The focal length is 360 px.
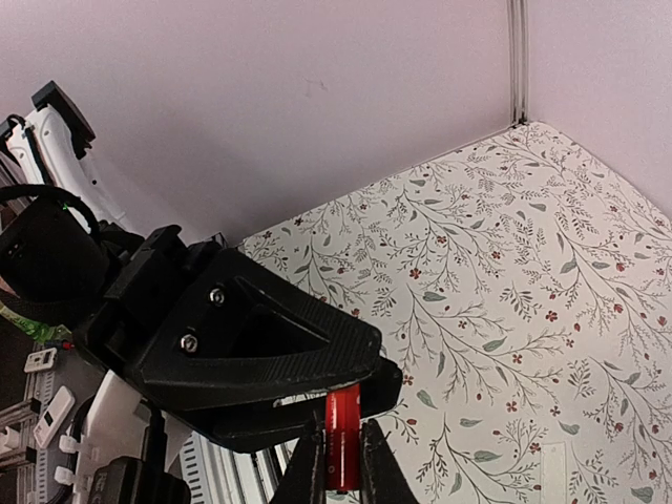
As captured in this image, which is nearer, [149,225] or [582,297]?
[582,297]

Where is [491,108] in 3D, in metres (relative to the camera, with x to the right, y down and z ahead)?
(0.351, -0.320, 0.721)

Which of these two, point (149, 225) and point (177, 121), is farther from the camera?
point (149, 225)

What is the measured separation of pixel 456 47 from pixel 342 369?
0.698 m

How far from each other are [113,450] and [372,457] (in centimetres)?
11.0

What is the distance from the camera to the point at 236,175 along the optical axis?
0.636 meters

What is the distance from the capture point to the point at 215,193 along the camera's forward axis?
2.113ft

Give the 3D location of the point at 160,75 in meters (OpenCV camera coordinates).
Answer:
(-0.279, -0.274, 0.470)

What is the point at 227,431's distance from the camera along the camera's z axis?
0.408 feet

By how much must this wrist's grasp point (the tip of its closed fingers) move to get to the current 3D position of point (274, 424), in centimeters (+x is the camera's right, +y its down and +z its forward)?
(-2.4, 1.1, 2.4)

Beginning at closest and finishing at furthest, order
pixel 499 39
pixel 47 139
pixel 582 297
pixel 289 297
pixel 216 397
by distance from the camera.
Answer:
pixel 216 397, pixel 289 297, pixel 47 139, pixel 582 297, pixel 499 39

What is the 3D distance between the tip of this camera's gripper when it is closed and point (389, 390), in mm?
23

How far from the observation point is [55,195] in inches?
5.67

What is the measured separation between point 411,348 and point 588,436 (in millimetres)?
253

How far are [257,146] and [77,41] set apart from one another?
36.8 cm

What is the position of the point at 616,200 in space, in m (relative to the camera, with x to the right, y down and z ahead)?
(0.490, -0.087, 0.493)

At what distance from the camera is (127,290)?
117mm

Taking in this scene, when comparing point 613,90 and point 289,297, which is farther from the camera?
point 613,90

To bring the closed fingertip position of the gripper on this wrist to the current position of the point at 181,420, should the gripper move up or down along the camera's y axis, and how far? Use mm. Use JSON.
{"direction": "down", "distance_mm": 18}

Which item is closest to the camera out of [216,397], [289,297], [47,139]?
[216,397]

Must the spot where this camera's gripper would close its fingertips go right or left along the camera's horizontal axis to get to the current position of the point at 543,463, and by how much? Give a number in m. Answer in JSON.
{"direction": "right", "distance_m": 0.224}

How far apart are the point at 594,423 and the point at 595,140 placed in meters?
0.531

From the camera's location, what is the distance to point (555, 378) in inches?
14.09

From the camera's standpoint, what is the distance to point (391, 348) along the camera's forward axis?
1.482 ft

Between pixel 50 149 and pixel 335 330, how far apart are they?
31.5 centimetres

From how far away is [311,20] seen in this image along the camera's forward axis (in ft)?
1.627

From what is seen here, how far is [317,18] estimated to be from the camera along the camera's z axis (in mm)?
496
